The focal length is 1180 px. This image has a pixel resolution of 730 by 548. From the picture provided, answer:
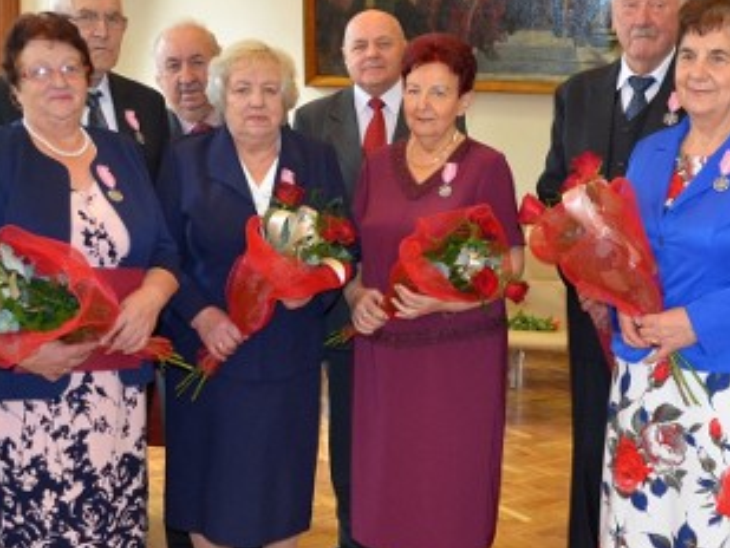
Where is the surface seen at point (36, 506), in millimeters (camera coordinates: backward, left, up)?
(-2689, 738, -525)

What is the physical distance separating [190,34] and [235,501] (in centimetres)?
164

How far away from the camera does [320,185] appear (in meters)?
3.13

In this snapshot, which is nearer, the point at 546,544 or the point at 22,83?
the point at 22,83

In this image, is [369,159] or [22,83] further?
[369,159]

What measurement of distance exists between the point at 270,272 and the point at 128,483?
61 centimetres

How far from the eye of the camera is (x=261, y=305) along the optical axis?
9.42ft

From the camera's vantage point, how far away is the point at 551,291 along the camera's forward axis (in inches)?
286

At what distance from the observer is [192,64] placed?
3.91 meters

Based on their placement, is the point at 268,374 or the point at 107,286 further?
the point at 268,374

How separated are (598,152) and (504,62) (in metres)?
4.84

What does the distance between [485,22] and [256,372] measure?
529 cm

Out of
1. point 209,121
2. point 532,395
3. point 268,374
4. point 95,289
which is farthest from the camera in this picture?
point 532,395

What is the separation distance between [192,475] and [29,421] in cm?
60

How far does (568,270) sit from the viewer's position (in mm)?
2506

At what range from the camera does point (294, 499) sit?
315cm

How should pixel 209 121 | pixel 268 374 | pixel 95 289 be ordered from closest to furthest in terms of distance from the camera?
pixel 95 289 → pixel 268 374 → pixel 209 121

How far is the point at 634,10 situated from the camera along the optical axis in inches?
121

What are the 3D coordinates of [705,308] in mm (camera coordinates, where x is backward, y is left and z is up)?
(-2432, -715, -72)

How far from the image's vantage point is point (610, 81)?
10.5 ft

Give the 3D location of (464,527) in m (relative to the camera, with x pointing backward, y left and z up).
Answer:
(-3.14, -0.27, -0.68)

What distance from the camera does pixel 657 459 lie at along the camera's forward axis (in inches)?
101

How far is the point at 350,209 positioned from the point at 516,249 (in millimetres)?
482
